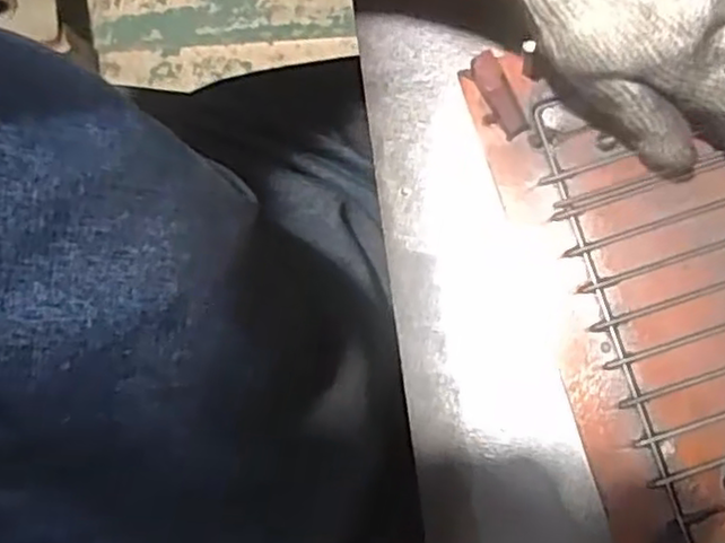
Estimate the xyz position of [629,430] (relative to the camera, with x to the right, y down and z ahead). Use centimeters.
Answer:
(13.2, 7.9, 36.5)

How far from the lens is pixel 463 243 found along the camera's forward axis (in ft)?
1.33

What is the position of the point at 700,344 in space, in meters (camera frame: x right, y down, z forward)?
(0.169, 0.037, 0.363)

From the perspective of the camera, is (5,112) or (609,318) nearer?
(5,112)

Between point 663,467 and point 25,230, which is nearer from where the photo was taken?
point 25,230

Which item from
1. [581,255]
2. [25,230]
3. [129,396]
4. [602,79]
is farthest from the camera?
[581,255]

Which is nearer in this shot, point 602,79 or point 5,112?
point 5,112

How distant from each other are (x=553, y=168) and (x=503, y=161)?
27mm

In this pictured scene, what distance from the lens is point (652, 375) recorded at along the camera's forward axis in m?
0.37

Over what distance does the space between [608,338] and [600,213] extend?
64 millimetres

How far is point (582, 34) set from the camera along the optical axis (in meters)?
0.34

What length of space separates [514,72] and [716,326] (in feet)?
0.56

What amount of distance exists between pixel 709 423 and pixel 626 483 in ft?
0.17

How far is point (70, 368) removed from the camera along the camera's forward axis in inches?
8.89

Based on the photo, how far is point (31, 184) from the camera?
22.1 centimetres

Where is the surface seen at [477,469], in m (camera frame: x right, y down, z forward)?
(0.060, 0.101, 0.394)

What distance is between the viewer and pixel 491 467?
1.283ft

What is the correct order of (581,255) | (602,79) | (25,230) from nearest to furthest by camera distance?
(25,230), (602,79), (581,255)

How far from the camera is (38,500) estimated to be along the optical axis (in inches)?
8.44

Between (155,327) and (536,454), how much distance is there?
21.4 centimetres

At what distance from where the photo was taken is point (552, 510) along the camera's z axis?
38.1 centimetres

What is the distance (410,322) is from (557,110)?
0.14 metres

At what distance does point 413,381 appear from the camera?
0.41 metres
